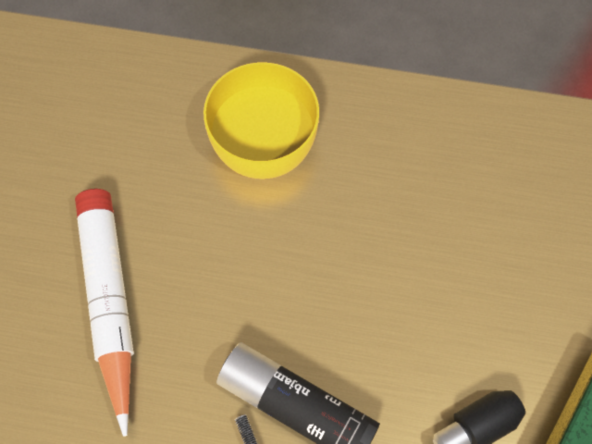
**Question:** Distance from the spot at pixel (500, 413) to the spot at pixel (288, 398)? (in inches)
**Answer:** About 3.5 inches.

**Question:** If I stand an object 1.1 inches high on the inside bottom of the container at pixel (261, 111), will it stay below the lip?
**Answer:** No.

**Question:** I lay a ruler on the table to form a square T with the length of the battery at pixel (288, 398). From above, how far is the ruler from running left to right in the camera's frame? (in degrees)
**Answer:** About 61 deg.

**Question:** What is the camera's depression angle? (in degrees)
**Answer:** About 68 deg.

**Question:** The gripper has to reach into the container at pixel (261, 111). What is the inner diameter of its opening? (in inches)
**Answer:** About 2.1 inches.

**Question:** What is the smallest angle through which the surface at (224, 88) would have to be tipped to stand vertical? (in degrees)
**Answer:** About 4 deg.

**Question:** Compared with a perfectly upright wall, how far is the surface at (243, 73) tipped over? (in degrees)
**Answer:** About 2 deg.

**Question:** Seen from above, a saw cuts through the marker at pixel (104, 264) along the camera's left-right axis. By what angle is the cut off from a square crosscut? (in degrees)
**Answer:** About 14 deg.

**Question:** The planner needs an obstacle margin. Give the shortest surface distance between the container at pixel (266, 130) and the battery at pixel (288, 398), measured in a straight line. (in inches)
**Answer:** About 3.3 inches.

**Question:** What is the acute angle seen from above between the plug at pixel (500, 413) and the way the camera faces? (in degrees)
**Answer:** About 60 deg.

